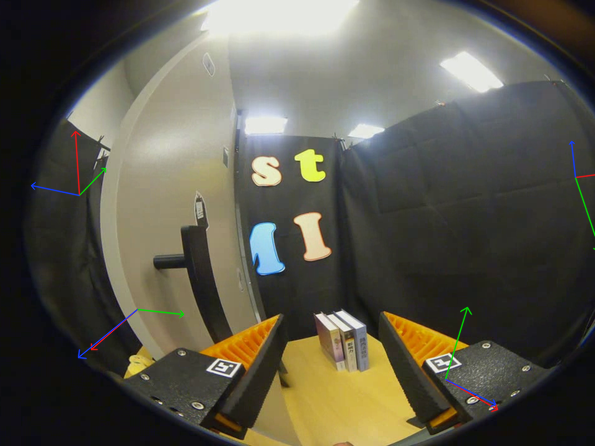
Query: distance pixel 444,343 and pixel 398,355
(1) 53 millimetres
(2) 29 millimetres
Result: 2
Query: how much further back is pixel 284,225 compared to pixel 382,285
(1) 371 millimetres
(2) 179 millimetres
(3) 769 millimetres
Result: 2
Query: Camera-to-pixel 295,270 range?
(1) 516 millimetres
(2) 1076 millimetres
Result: 2
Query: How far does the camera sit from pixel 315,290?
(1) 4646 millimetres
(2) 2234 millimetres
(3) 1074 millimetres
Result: 3
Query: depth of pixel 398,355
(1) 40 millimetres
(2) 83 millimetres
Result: 2
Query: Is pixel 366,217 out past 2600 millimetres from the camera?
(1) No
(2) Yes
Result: 1
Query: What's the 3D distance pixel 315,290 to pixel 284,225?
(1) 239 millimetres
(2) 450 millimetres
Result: 2
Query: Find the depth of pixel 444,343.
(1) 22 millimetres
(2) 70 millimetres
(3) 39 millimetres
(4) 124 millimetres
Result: 2
